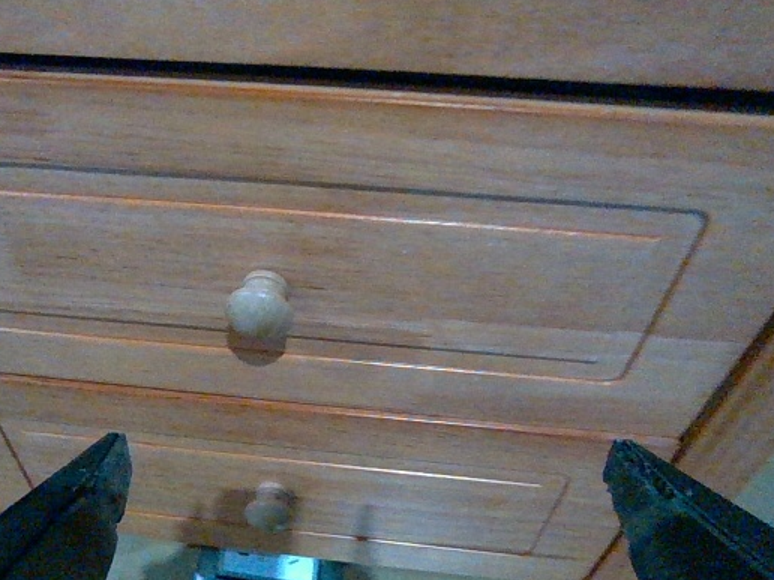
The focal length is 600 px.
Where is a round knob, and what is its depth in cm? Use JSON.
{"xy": [261, 307], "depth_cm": 21.1}
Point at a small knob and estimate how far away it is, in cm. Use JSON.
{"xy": [270, 502], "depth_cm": 30.8}
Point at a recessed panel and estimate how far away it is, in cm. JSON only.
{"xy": [464, 266], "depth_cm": 21.2}
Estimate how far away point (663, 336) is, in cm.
22.3
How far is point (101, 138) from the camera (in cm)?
19.5
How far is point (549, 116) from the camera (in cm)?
17.5
